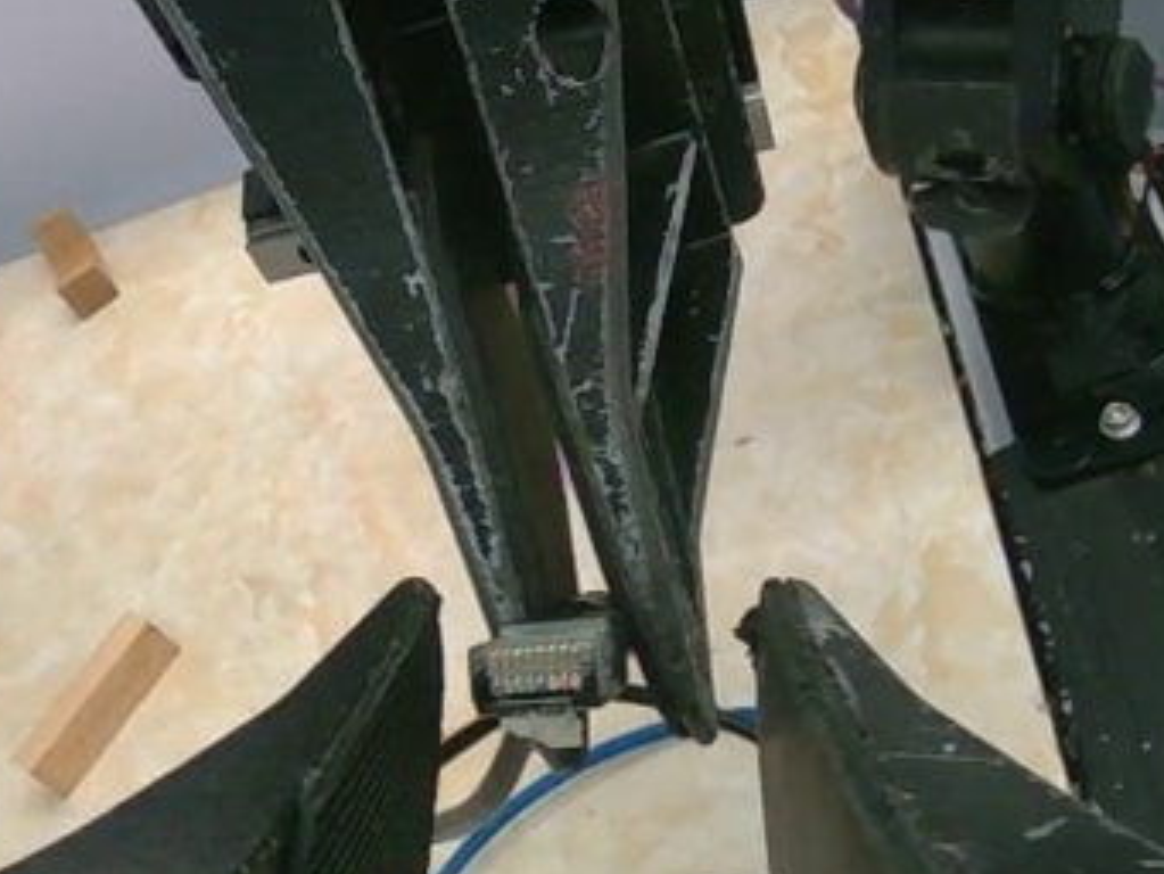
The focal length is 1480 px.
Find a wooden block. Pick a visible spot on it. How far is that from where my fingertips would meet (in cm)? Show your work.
Where the fingertips would meet: pixel (600, 619), depth ≈ 14.9 cm
Wooden block: pixel (90, 715), depth ≈ 59.8 cm
Ahead = object depth − fingertip depth = 59.8 − 14.9 = 44.9 cm
Right of the fingertips ≈ -20.7 cm
Down from the fingertips ≈ 9.8 cm
Distance = √(ahead² + right² + down²) = √(44.9² + (-20.7)² + 9.8²) = 50.4 cm
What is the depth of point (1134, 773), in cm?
44.6
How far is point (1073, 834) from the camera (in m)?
0.085
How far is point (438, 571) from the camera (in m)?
0.599
